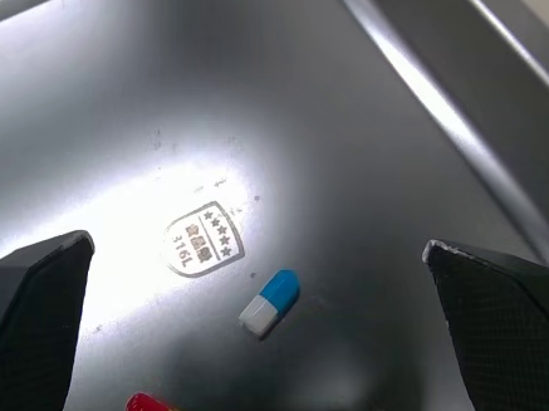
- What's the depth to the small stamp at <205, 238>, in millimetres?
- 148 mm
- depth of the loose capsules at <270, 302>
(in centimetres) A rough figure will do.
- 14 cm
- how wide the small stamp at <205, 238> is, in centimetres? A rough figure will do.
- 2 cm
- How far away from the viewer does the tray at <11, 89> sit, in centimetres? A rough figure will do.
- 17 cm
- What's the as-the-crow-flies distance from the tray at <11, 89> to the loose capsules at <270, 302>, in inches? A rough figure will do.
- 5 in
